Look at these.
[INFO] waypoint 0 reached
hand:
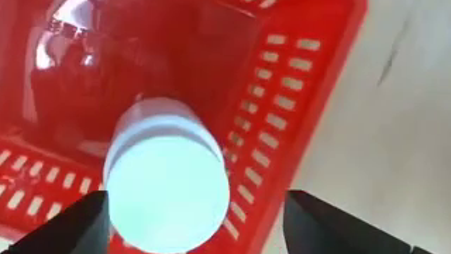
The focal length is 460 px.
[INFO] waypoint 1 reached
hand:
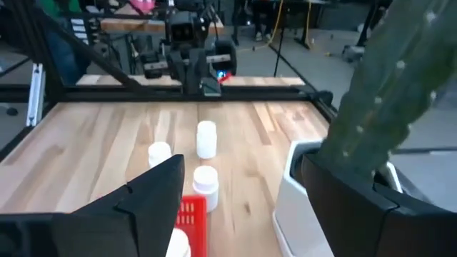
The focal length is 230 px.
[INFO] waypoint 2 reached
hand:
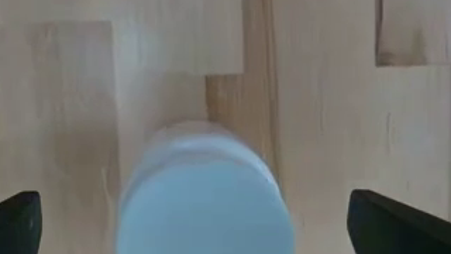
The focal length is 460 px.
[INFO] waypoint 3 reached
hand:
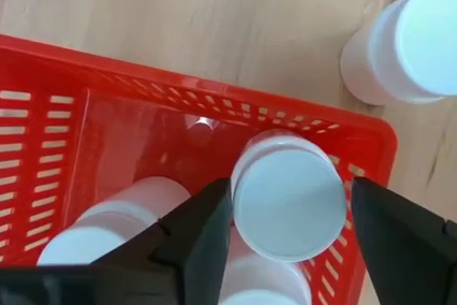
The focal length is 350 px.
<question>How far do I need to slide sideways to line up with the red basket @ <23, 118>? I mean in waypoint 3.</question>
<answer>4.4in left</answer>
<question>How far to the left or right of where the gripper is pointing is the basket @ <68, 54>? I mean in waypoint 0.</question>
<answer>2.0in left</answer>
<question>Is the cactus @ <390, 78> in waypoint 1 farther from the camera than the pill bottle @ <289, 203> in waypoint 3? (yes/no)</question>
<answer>Yes</answer>
